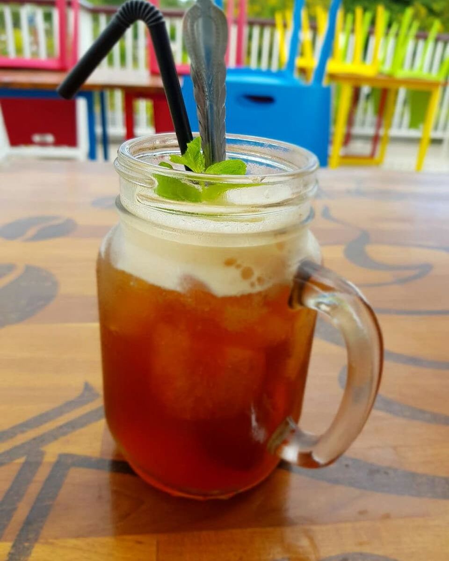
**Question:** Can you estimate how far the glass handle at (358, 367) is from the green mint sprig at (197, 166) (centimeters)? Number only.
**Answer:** 9.2

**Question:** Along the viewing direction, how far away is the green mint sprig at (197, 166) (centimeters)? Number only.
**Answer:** 27.5

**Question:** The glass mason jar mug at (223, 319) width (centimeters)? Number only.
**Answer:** 9.8

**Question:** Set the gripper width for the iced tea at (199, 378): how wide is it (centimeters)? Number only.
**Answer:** 8.3

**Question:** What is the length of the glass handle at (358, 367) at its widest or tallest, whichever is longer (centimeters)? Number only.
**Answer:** 6.6

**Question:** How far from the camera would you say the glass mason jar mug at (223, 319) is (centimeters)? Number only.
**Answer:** 27.1

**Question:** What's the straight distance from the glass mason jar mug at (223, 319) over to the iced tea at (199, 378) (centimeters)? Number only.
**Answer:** 2.5

